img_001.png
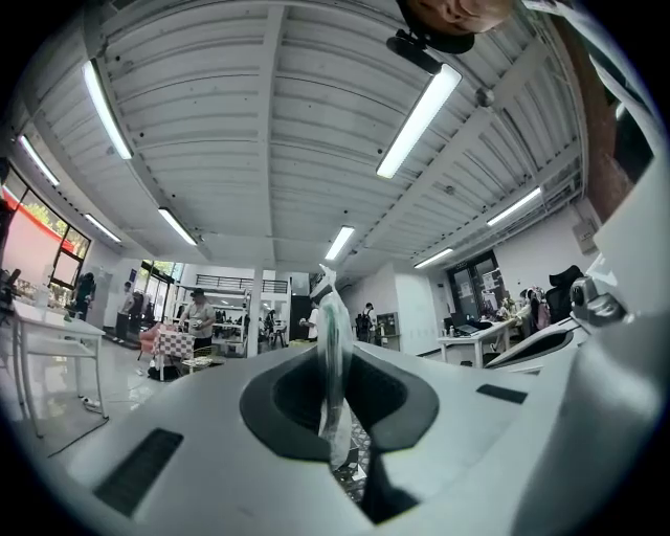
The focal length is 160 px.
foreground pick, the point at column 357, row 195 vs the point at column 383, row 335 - the point at column 357, row 195
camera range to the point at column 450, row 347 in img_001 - 3.48 m
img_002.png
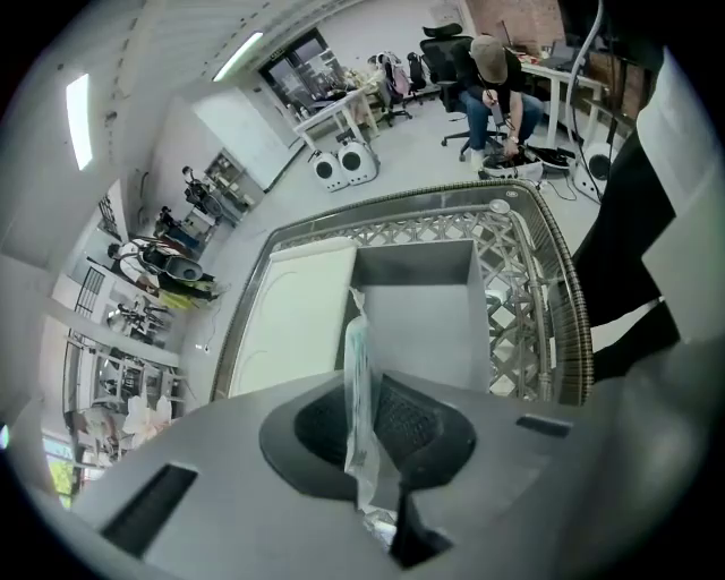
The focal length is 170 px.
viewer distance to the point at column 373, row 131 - 2.18 m
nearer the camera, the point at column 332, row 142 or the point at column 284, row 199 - the point at column 284, row 199
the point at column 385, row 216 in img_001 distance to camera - 2.61 m
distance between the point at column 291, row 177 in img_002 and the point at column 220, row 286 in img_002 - 2.27 m
